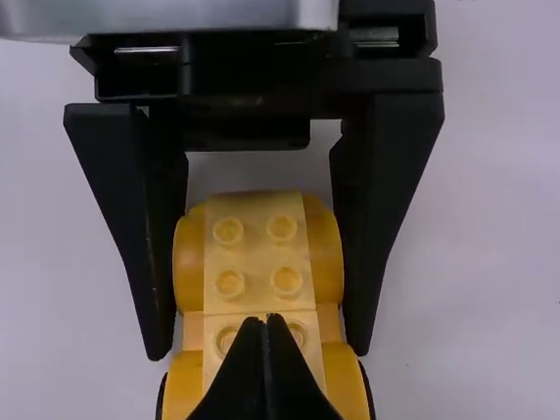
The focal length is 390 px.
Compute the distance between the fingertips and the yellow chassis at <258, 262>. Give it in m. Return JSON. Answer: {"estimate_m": 0.021}
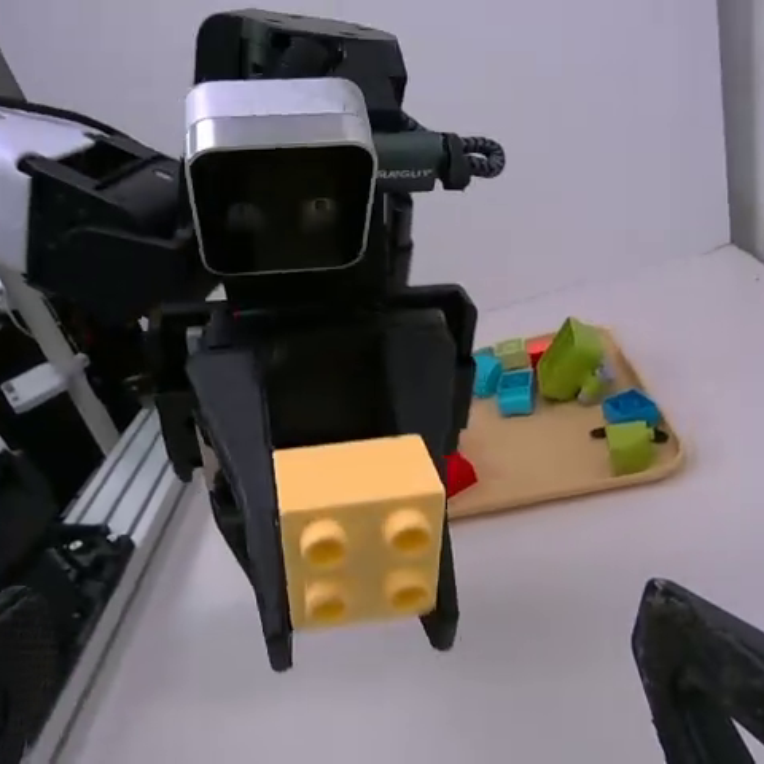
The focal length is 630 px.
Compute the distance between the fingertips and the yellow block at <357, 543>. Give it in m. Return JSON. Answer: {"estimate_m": 0.025}
